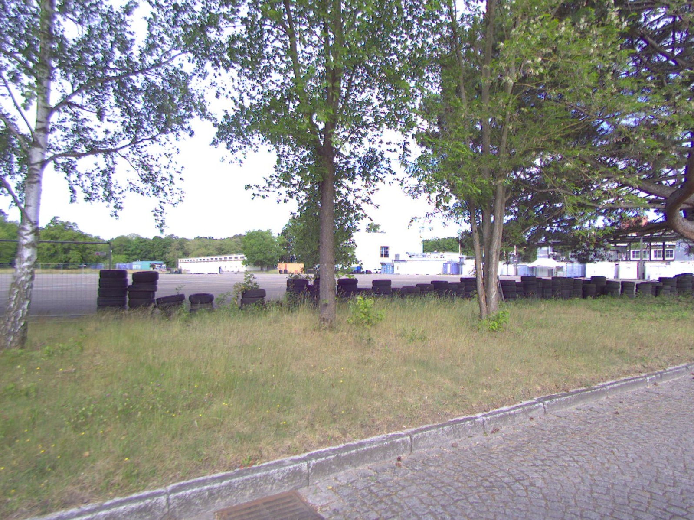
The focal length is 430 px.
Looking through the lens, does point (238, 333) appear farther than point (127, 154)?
No

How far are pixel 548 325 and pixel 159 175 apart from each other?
8.38 meters

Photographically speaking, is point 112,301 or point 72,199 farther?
point 112,301

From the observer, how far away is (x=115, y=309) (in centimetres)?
838

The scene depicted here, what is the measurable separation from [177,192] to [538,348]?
697 centimetres

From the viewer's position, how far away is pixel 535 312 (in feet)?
33.5

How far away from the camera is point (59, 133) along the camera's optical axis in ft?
23.8

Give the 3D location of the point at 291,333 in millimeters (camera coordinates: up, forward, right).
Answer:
(-1165, 7048, -922)

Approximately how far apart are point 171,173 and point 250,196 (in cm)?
152

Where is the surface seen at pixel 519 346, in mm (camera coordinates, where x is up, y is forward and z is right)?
(-1269, 6549, 2625)

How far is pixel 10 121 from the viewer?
255 inches

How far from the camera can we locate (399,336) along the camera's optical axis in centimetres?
719

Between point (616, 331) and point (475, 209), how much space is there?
11.7ft

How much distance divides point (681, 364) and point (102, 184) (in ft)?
33.8

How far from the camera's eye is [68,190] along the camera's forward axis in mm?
6823

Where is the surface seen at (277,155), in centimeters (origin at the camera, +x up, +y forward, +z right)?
(165, 699, -114)

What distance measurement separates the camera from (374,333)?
24.3 feet

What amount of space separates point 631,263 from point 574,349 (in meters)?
79.4

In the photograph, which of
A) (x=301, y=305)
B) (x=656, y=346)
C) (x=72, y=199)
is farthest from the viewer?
(x=301, y=305)

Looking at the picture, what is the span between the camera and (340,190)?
9.17 m

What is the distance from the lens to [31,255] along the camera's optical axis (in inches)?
235

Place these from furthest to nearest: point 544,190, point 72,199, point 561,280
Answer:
point 561,280
point 544,190
point 72,199

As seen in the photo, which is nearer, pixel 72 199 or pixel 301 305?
pixel 72 199
